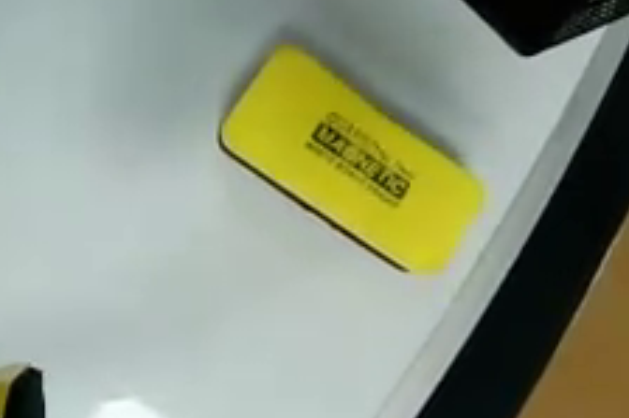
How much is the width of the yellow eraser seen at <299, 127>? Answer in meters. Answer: roughly 0.048 m
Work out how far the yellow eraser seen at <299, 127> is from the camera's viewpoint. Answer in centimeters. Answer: Roughly 23.6 cm from the viewpoint.
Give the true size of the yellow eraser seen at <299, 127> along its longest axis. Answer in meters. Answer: 0.110 m, roughly.
